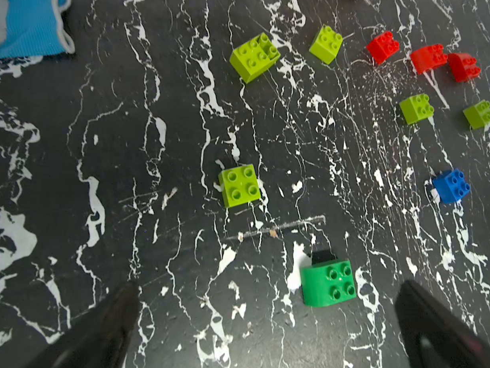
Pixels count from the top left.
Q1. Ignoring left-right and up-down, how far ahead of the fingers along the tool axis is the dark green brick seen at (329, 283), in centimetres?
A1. 11 centimetres

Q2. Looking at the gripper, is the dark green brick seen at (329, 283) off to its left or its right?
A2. Right

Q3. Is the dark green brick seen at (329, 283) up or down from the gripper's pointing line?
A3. Down

